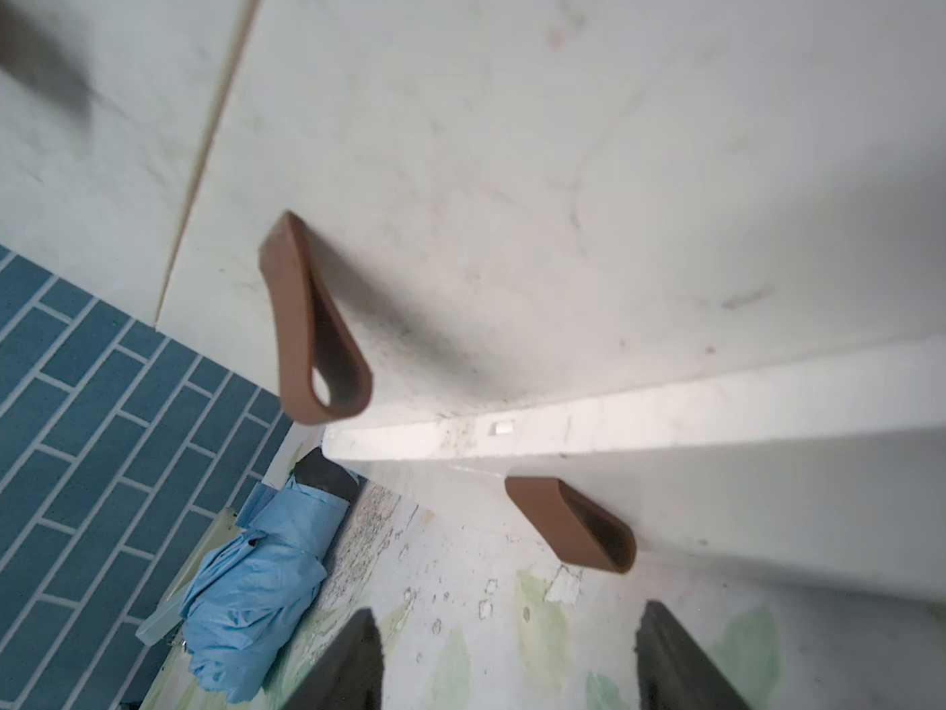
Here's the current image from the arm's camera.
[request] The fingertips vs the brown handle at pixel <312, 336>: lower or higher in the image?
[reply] Lower.
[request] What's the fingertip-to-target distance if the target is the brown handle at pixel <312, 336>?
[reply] 0.066 m.
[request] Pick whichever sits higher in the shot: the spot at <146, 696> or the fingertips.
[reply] The fingertips.
